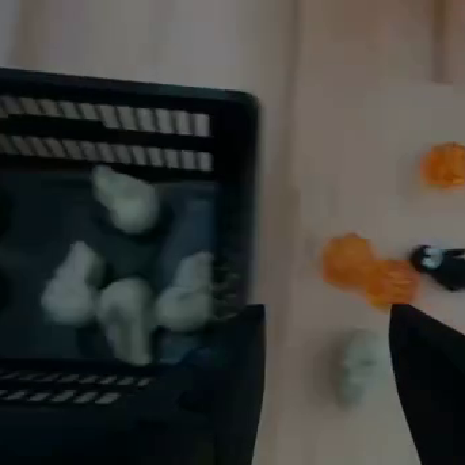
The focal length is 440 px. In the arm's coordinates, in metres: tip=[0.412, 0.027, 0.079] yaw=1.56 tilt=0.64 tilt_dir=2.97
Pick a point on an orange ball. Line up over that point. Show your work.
Orange ball: at (392, 284)
Spot straight below the gripper: (286, 343)
Error right in the picture ≈ 0.046 m
Error up in the picture ≈ 0.024 m
Picture right, in the arm's axes = (cos(yaw), sin(yaw)) = (cos(1.56), sin(1.56)) = (0.011, 1.000)
Picture up, in the arm's axes = (-sin(yaw), cos(yaw)) = (-1.000, 0.011)
Move = error right × picture right + error up × picture up = 0.046 × (0.011, 1.000) + 0.024 × (-1.000, 0.011) = (-0.023, 0.046) m
New position = tip + move = (0.412, 0.027) + (-0.023, 0.046) = (0.389, 0.073) m
Length of the move = √((-0.023)² + 0.046²) = 0.051 m
Lined up already (within 0.02 m)? 0.051 ≥ 0.02, so no
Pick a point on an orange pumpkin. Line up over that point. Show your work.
Orange pumpkin: at (449, 162)
Spot straight below the gripper: (286, 343)
Error right in the picture ≈ 0.076 m
Error up in the picture ≈ 0.082 m
Picture right, in the arm's axes = (cos(yaw), sin(yaw)) = (cos(1.56), sin(1.56)) = (0.011, 1.000)
Picture up, in the arm's axes = (-sin(yaw), cos(yaw)) = (-1.000, 0.011)
Move = error right × picture right + error up × picture up = 0.076 × (0.011, 1.000) + 0.082 × (-1.000, 0.011) = (-0.081, 0.077) m
New position = tip + move = (0.412, 0.027) + (-0.081, 0.077) = (0.331, 0.104) m
Length of the move = √((-0.081)² + 0.077²) = 0.112 m
Lined up already (within 0.02 m)? 0.112 ≥ 0.02, so no
